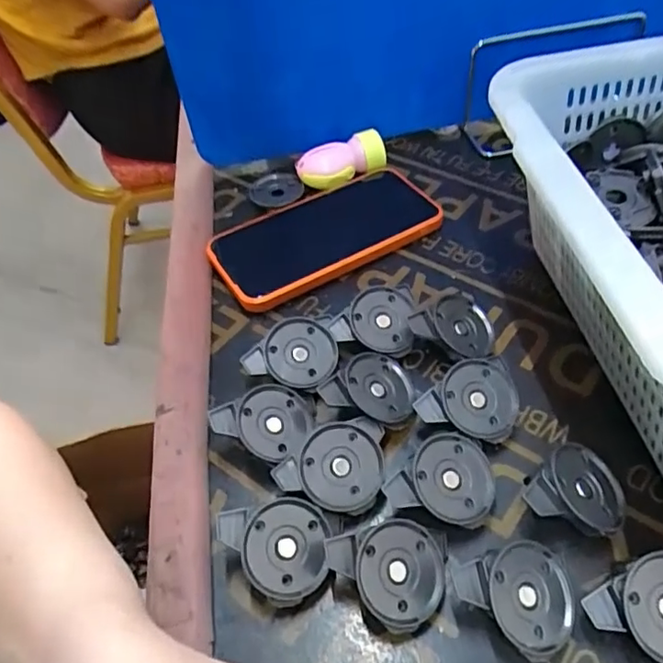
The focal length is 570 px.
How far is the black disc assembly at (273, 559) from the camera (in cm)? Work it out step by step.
Opposite edges: (216, 535), (330, 535)
Real size ≈ 5.2 cm
Apparent size = 330 - 216 = 114 px
Distance = focal length · real size / apparent size = 570 · 5.2 / 114 = 26.0 cm
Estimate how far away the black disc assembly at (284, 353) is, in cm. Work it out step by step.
Opposite edges: (241, 358), (338, 358)
Real size ≈ 5.8 cm
Apparent size = 338 - 241 = 97 px
Distance = focal length · real size / apparent size = 570 · 5.8 / 97 = 34.1 cm
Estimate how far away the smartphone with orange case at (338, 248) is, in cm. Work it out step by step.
Opposite edges: (223, 282), (423, 191)
Real size ≈ 16.0 cm
Apparent size = √((423 - 223)² + (282 - 191)²) = 220 px
Distance = focal length · real size / apparent size = 570 · 16.0 / 220 = 41.5 cm
